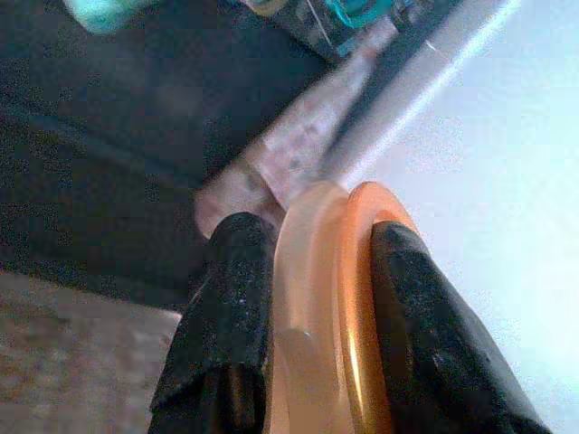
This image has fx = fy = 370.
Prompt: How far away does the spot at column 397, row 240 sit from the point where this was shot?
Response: About 3.2in.

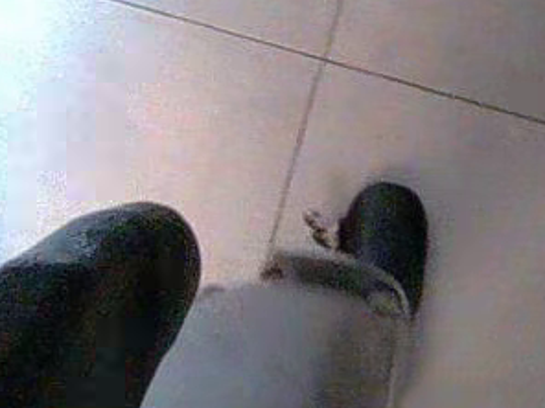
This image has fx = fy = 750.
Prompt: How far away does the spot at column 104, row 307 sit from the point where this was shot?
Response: About 3.1in.

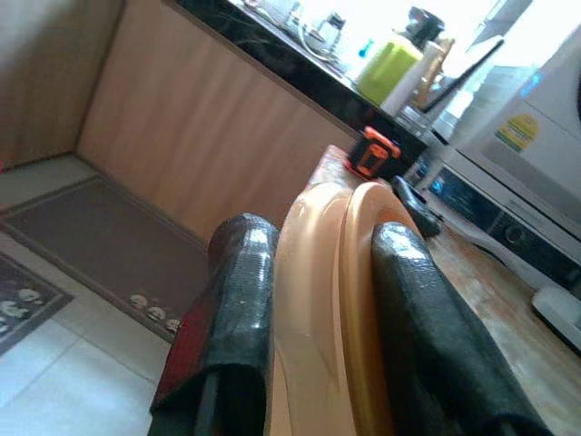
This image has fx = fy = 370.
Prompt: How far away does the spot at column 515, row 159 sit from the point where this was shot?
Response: About 33.8in.

